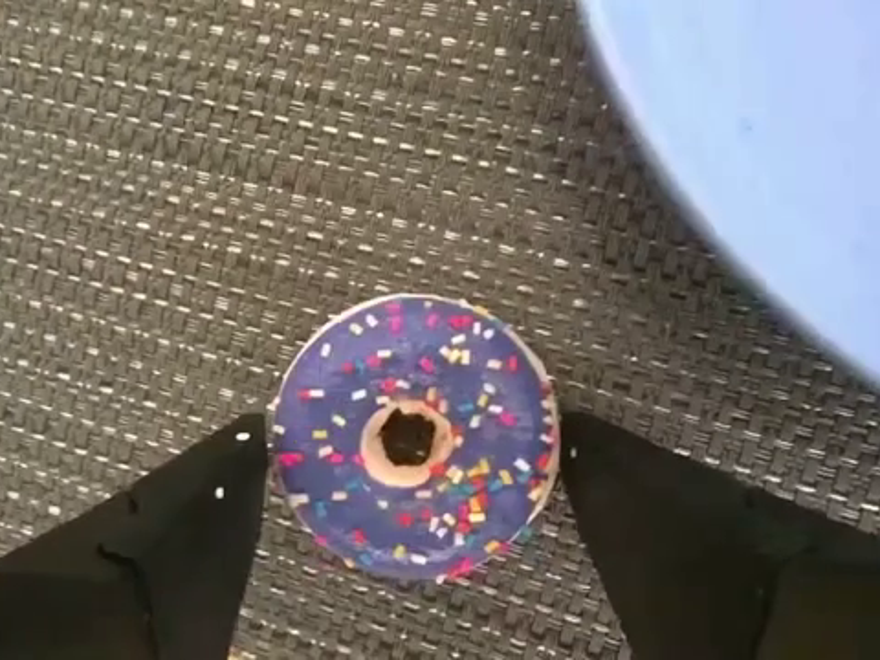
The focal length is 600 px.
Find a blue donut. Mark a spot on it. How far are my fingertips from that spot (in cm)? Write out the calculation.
Where the fingertips would meet: at (413, 436), depth ≈ 10.9 cm
Blue donut: at (415, 437), depth ≈ 9.9 cm
Forward = object depth - fingertip depth = 9.9 - 10.9 = -1.0 cm
Right of the fingertips ≈ -0.1 cm
Down from the fingertips ≈ -0.2 cm
Distance = √(forward² + right² + down²) = √((-1.0)² + (-0.1)² + (-0.2)²) = 1.0 cm
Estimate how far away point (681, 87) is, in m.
0.082
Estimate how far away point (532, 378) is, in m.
0.095
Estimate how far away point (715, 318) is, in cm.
10.4
